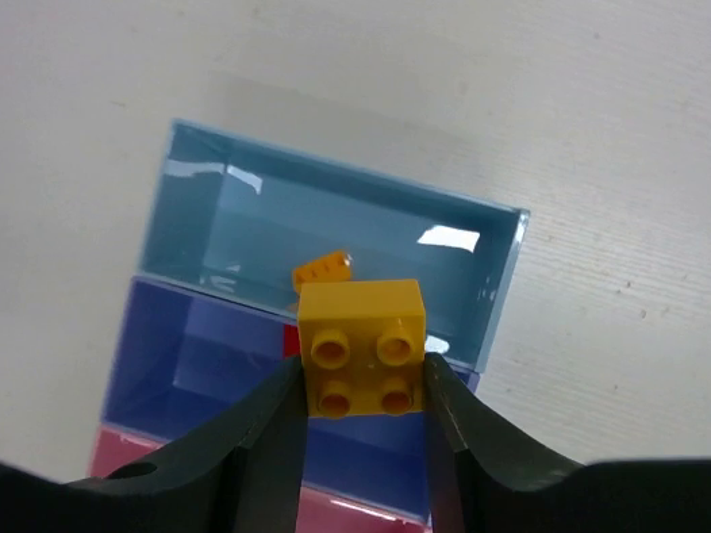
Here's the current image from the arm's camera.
teleop here, will the yellow brick @ (360, 326) fit between the pads at 0.048 meters open? Yes or no?
yes
At what distance from the camera does the yellow brick @ (360, 326) appear, in m? A rough figure will do.
~0.13 meters
